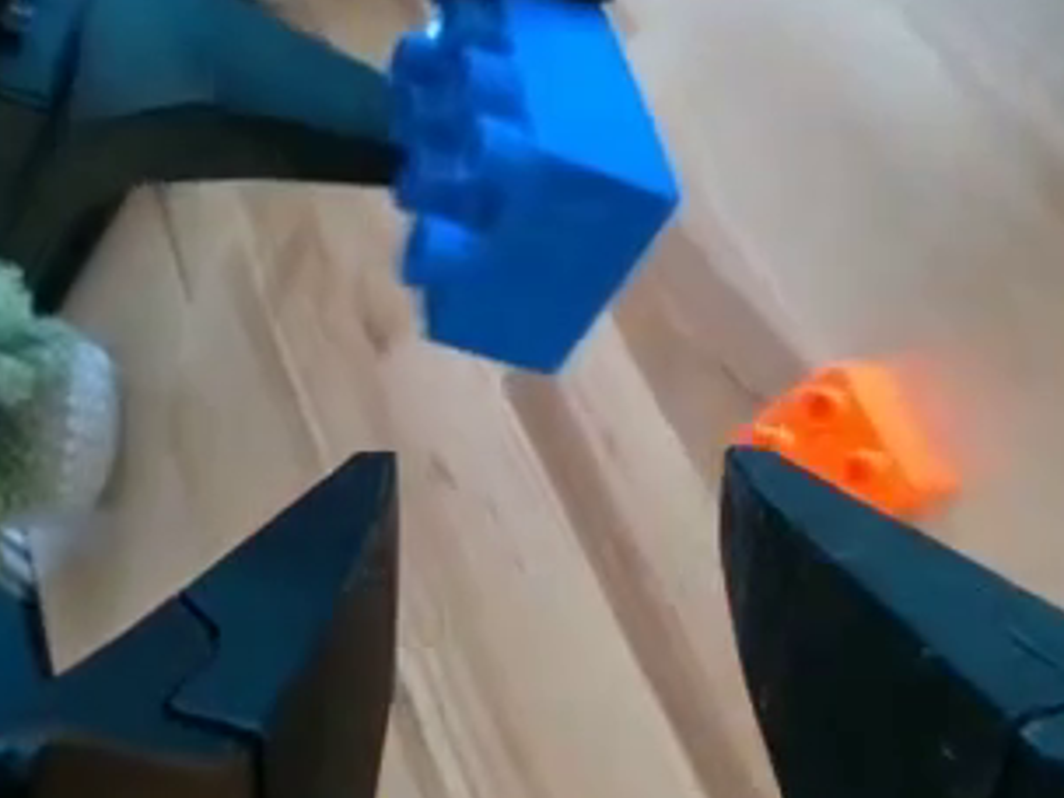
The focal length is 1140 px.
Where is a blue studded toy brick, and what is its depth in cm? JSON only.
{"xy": [533, 180], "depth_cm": 12.4}
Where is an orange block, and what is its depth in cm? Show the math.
Position in the image: (845, 432)
Opposite edges: (787, 392), (955, 472)
Apparent span = √((955 - 787)² + (472 - 392)²) = 186 px
Actual span ≈ 3.9 cm
Distance from the camera = focal length × actual span / apparent span = 1140 × 3.9 / 186 = 23.9 cm
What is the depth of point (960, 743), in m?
0.064
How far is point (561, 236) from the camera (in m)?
0.129
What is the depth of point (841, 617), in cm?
7.8
